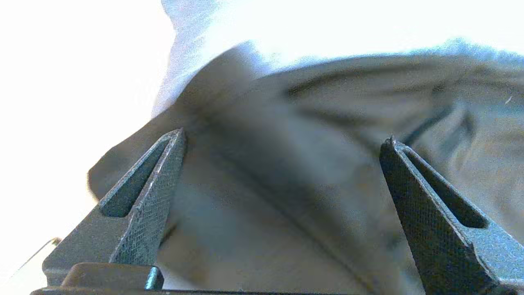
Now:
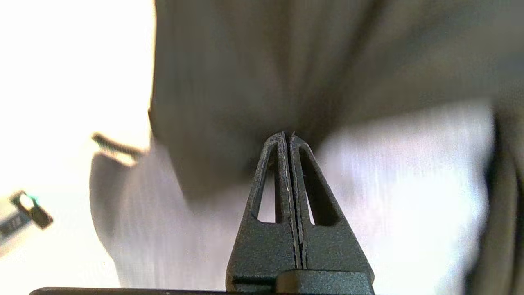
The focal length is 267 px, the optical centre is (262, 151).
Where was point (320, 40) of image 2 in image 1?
out of view
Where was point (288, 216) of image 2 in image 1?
on the gripper
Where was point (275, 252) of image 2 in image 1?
on the gripper
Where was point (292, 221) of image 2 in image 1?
on the gripper
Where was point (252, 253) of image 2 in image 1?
on the gripper
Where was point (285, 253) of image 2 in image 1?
on the gripper
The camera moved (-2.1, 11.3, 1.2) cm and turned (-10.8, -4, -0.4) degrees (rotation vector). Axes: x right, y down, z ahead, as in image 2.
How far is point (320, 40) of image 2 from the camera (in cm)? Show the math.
In image 1: out of view, so can't triangulate
Depth: about 12.3 cm
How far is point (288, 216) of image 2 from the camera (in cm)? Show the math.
In image 1: it moves with the camera, so can't triangulate
Depth: about 8.4 cm
